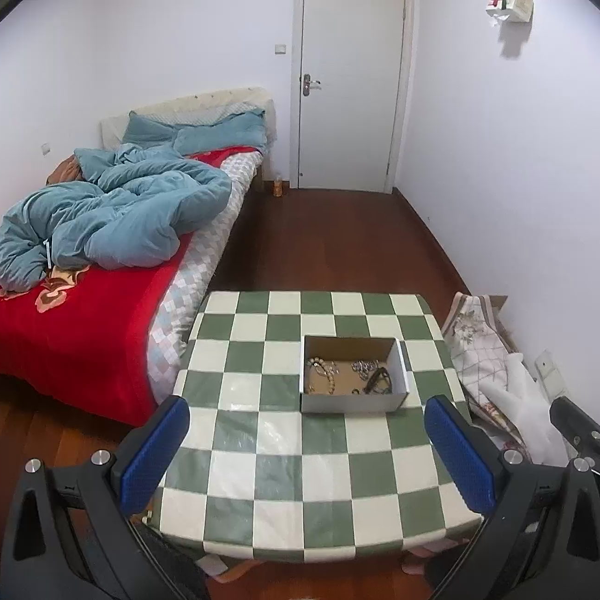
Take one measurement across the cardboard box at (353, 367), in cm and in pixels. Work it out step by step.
Actual size ≈ 14.1 cm
Endpoints: (353, 413), (354, 337)
Apparent size = sqrt((354 - 353)^2 + (413 - 337)^2) = 76 px
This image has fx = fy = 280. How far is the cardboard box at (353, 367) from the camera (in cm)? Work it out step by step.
Distance from the camera = focal length * actual size / apparent size = 280 * 14.1 / 76 = 51.9 cm
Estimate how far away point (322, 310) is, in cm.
66.1
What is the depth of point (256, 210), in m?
2.036
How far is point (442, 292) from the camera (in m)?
1.437
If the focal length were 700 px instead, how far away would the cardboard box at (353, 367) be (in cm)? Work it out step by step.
Distance from the camera = focal length * actual size / apparent size = 700 * 14.1 / 76 = 129.9 cm
